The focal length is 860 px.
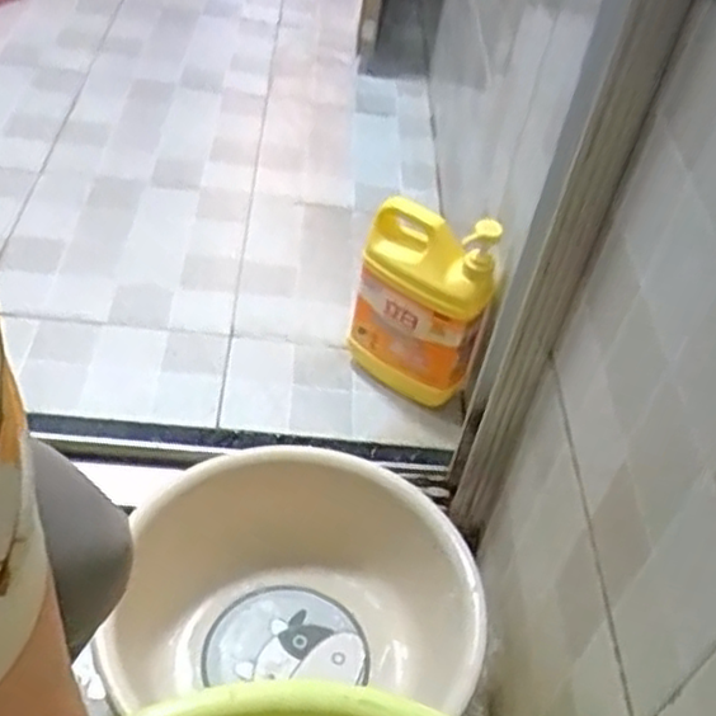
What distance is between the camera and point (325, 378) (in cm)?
101.0

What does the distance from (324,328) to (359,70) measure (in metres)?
0.82

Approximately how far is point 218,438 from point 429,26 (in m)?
1.21

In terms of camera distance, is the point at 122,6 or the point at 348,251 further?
the point at 122,6

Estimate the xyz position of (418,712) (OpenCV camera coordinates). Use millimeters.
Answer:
(31, 184, 438)

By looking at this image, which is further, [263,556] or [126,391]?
[126,391]

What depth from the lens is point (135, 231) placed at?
3.919ft

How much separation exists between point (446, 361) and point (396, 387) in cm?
8.9

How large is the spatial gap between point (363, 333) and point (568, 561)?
0.42 meters

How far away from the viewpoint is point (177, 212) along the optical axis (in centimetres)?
123.6

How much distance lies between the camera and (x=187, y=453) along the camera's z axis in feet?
2.81

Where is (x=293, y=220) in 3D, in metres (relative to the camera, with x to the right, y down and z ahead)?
(-0.090, -0.193, 1.219)

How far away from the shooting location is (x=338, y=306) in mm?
1083

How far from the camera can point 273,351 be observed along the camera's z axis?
3.386 ft

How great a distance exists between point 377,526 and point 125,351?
1.307ft

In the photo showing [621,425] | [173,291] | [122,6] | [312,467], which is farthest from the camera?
[122,6]

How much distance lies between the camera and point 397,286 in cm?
91.1

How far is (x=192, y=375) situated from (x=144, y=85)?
77.0 centimetres

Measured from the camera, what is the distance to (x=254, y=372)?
1003 mm

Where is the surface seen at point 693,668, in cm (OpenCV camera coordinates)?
(17.5, 16.1, 43.6)

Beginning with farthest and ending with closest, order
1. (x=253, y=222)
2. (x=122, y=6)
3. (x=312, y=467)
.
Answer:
1. (x=122, y=6)
2. (x=253, y=222)
3. (x=312, y=467)

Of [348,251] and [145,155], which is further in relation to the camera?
[145,155]

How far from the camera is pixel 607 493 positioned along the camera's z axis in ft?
1.83
